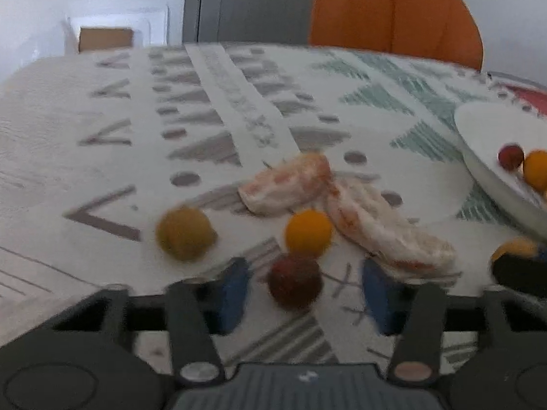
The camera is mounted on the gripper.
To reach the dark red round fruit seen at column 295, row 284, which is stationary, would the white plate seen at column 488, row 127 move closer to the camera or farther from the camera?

closer

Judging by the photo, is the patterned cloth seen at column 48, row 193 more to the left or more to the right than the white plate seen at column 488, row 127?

left

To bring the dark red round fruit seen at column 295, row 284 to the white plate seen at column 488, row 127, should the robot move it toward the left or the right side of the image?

right

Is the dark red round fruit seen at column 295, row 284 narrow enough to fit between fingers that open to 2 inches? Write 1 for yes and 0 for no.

1

